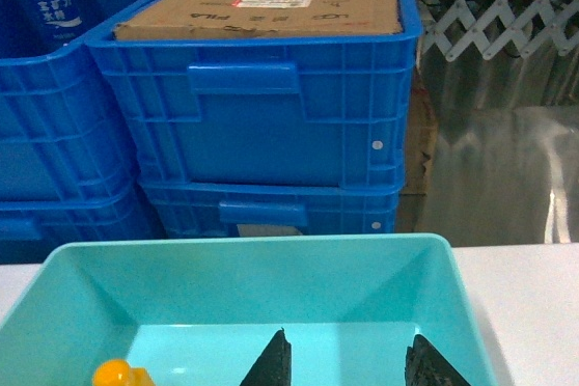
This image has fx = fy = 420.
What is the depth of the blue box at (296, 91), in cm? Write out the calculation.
Real span ≈ 29.8 cm
Edges: (114, 92), (408, 91)
Apparent span = √((408 − 114)² + (92 − 91)²) = 294 px
Distance = focal length × real span / apparent span = 420 × 29.8 / 294 = 42.6 cm
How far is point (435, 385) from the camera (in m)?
0.080
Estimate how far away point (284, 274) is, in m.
0.348
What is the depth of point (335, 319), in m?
0.381
